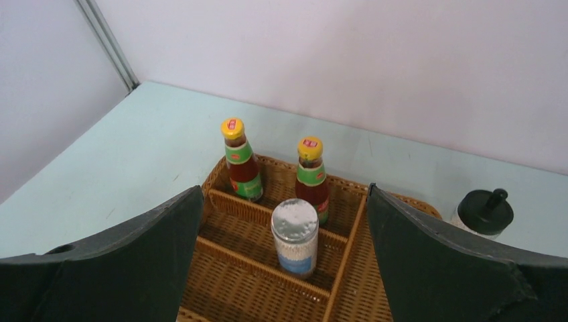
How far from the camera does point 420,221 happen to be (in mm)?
98

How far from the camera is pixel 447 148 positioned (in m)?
0.610

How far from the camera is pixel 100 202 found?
584mm

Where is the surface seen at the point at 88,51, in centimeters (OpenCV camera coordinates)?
(-51.6, -28.6, 74.6)

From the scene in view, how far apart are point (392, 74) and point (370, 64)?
0.046 m

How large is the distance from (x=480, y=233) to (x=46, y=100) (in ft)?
3.041

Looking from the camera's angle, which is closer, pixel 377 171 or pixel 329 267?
pixel 329 267

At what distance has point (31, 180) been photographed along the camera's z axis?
634 mm

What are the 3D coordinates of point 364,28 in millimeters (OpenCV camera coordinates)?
(135, -231, 501)

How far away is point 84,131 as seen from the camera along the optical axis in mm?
791

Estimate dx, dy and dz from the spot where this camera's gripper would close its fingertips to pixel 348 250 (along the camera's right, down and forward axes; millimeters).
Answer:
(92, 113, 271)

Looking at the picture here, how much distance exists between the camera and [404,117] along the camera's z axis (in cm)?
60.0

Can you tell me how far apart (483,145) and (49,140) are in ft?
3.276

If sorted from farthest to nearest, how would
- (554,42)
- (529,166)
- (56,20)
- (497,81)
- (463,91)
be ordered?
(56,20)
(529,166)
(463,91)
(497,81)
(554,42)

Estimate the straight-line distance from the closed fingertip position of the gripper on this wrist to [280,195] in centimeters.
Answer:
40.7

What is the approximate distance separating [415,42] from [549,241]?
394 millimetres

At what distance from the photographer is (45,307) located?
0.055 meters

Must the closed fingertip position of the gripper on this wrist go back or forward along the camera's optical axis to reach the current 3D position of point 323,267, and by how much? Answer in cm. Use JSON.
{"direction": "forward", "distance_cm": 31.1}

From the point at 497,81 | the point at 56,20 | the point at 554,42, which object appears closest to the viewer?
the point at 554,42

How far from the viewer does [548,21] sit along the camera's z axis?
0.397 m

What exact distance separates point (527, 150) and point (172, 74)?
841 mm

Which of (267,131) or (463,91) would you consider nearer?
(463,91)

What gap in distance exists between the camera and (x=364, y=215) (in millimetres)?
492

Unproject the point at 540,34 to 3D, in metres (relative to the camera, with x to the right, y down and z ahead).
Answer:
(0.364, -0.181, 0.411)

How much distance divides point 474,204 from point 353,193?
17.5 cm

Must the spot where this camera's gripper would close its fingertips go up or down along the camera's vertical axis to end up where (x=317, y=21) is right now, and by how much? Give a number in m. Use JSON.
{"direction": "up", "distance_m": 0.271}

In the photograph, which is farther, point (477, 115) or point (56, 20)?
point (56, 20)
